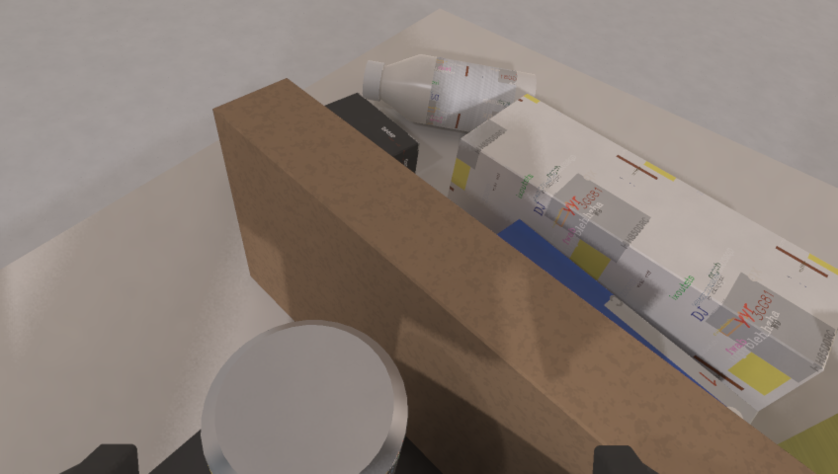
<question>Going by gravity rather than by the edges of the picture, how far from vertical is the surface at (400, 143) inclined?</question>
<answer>90°</answer>
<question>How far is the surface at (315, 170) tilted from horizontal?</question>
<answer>0°</answer>
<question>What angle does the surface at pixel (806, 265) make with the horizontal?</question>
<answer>0°</answer>
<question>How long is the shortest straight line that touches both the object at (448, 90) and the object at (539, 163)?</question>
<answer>0.7 inches</answer>
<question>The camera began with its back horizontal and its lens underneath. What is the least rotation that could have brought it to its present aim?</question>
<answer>40°</answer>
